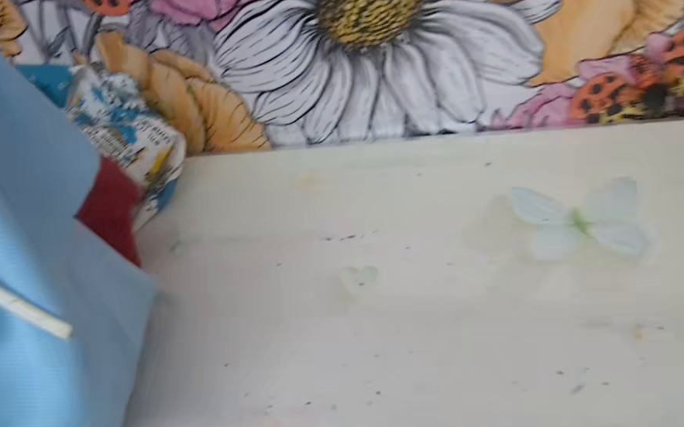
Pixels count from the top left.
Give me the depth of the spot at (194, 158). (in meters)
About 0.605 meters.
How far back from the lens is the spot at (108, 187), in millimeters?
About 457 millimeters.
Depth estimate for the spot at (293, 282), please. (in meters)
About 0.452 meters.
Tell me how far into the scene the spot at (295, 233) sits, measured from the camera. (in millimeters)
About 491 millimeters.
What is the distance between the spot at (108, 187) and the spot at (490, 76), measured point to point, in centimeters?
About 37.2 centimeters.
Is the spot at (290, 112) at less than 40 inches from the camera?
Yep.
